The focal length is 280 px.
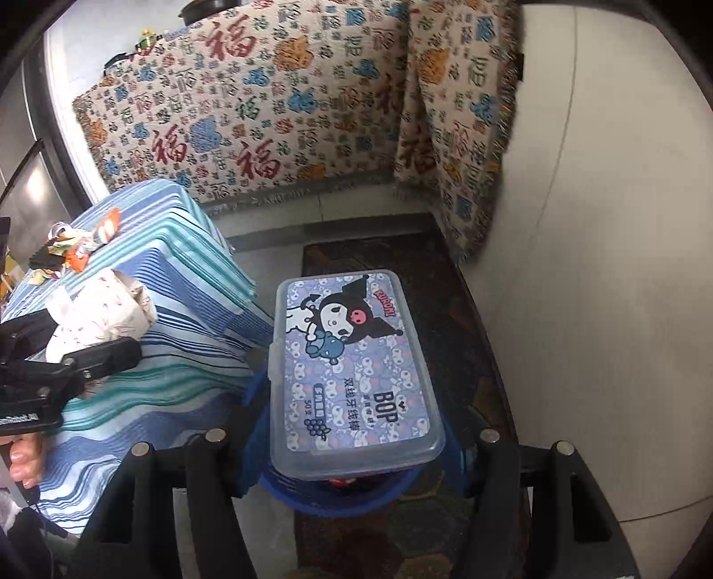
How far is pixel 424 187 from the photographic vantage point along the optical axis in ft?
2.149

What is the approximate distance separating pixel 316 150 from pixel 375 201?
0.249 meters

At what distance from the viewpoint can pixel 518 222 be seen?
1.225 feet

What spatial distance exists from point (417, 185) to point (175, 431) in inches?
28.56

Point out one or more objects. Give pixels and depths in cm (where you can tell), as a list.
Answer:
- blanket (268, 98): 49.6 cm
- blue bin (339, 501)
- clear plastic box (352, 374)

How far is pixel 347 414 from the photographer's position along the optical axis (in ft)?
0.302

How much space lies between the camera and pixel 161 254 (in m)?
0.253

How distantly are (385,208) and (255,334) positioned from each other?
561mm

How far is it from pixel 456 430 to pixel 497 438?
14 mm

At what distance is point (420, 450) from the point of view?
8.2 centimetres

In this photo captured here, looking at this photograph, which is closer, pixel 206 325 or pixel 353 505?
pixel 353 505

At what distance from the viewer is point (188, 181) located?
0.625m

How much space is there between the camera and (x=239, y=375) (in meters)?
0.394

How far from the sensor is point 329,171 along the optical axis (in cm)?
68.1

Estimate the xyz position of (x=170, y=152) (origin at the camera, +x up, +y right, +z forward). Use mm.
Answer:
(427, -514, 541)

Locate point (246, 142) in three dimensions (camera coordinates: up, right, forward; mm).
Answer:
(427, -281, 579)

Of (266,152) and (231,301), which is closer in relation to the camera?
(231,301)

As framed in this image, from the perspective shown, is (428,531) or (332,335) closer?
(332,335)
